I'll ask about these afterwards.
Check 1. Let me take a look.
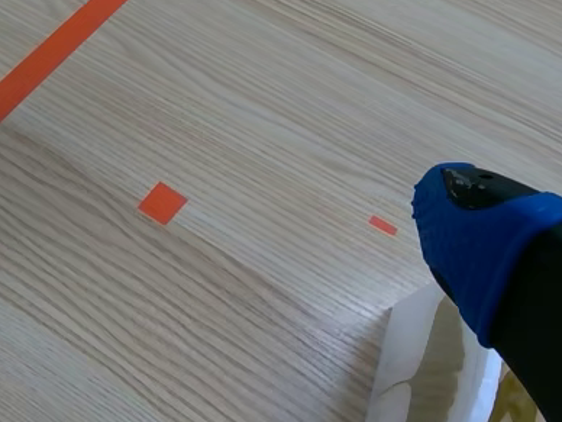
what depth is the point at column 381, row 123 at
35.2 centimeters
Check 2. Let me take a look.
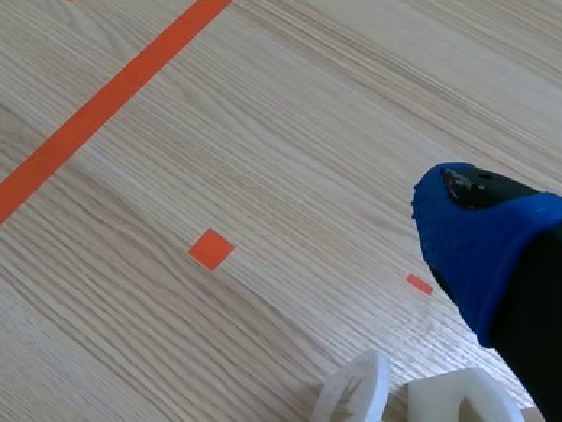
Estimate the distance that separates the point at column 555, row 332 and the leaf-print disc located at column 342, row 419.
17.4 centimeters
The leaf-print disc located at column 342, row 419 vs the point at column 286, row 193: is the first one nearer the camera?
Yes
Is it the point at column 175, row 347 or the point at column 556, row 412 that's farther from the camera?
The point at column 175, row 347
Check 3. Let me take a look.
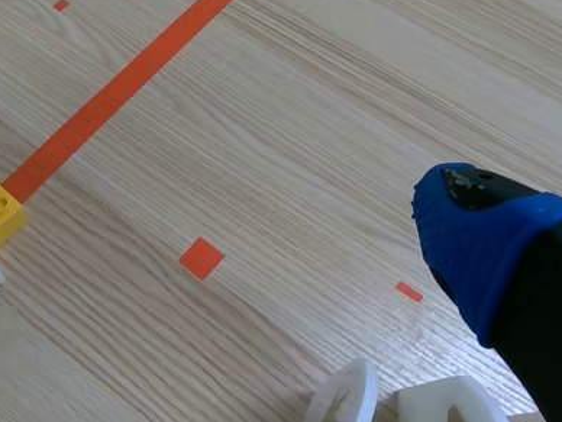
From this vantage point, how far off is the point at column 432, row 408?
27.2 centimeters
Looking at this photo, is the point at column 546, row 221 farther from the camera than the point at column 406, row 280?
No
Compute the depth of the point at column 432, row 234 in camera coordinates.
10.9 centimeters
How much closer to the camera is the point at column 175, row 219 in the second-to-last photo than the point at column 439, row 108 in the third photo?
6.2 centimeters
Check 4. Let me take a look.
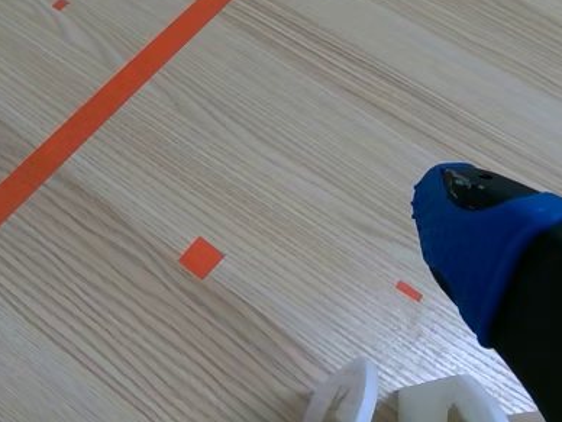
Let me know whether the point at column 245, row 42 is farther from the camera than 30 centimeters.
Yes
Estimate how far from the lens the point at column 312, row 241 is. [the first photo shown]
31.1 centimeters
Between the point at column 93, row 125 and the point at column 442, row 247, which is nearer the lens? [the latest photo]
The point at column 442, row 247
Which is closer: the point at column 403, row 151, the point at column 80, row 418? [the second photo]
The point at column 80, row 418
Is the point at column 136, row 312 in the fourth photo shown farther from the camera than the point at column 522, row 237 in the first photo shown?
Yes
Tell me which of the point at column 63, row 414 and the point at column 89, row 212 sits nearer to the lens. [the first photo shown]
The point at column 63, row 414
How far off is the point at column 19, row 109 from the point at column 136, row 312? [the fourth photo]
15.6 centimeters
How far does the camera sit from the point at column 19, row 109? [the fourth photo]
35.1 centimeters
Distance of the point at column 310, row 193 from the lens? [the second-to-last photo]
35.7 centimeters
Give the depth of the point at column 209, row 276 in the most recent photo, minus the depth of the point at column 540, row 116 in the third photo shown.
-7.7 centimeters
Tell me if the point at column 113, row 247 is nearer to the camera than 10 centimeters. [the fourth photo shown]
No
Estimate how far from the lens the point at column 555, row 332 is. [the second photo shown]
8.5 centimeters
